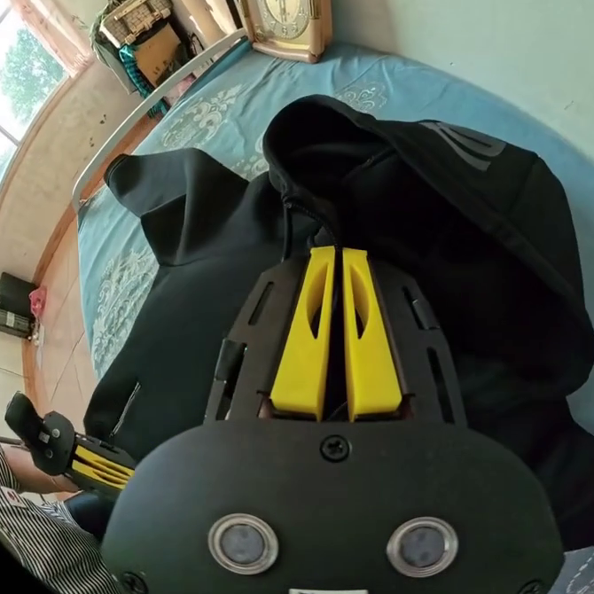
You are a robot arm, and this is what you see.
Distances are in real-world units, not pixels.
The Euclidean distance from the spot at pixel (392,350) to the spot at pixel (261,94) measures 60.2 centimeters.
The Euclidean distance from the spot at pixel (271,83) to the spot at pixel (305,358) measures 61.9 centimeters.
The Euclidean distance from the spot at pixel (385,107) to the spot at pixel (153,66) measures 185.1 centimeters.
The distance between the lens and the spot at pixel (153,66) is 109.2 centimeters.
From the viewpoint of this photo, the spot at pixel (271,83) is 43.9 centimeters away.
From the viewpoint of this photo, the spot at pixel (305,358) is 7.4 centimeters away.
